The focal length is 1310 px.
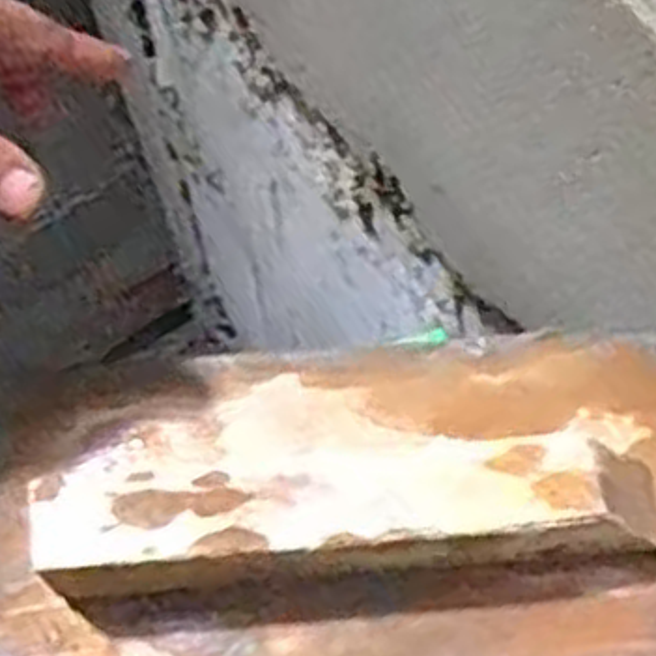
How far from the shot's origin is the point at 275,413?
0.527 m

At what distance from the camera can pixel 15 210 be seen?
1.409 ft

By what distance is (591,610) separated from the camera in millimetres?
496

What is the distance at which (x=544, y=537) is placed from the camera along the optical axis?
0.467 meters

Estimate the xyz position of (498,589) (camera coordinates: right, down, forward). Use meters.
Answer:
(0.065, 0.099, 0.501)

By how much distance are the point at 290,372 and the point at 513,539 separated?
120 millimetres

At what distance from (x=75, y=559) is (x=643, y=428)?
22.7 cm

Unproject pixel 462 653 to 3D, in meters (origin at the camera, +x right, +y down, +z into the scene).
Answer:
(0.050, 0.120, 0.489)

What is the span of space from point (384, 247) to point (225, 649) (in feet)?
2.146

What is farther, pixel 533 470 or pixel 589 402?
pixel 589 402

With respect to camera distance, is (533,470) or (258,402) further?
(258,402)

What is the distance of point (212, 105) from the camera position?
1440mm

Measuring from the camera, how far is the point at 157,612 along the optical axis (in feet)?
1.658

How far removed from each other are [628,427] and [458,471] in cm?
9.5

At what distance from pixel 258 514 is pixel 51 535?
0.070 meters

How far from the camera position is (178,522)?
457mm

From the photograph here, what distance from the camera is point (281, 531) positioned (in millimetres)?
456

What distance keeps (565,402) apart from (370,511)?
110 millimetres

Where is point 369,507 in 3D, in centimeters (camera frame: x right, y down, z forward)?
(1.4, 6.2, 45.8)

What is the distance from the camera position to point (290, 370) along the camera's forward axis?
533mm
